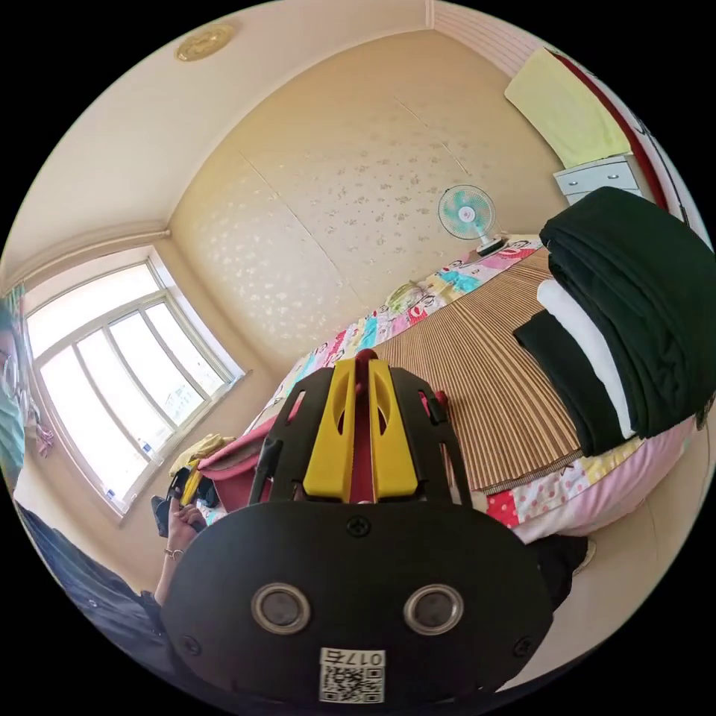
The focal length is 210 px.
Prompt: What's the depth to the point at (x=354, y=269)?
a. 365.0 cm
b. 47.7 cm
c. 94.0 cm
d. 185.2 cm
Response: d

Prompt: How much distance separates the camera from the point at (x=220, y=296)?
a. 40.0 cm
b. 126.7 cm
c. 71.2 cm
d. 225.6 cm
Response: d

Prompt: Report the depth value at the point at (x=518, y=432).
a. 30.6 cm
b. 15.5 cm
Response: a

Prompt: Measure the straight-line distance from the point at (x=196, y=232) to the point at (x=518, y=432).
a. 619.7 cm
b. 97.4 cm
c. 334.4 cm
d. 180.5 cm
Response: c

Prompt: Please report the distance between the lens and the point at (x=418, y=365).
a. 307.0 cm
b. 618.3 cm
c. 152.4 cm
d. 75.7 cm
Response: d

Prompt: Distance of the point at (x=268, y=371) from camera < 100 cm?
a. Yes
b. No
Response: b

